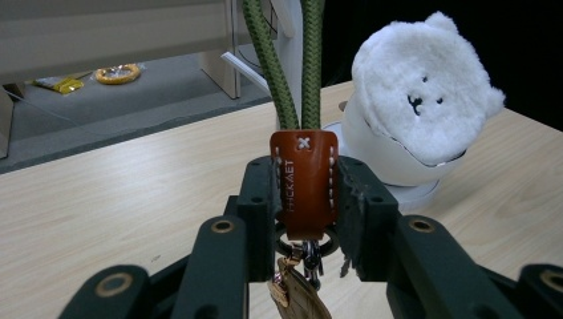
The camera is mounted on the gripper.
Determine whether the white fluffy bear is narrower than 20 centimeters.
yep
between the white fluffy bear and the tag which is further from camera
the white fluffy bear
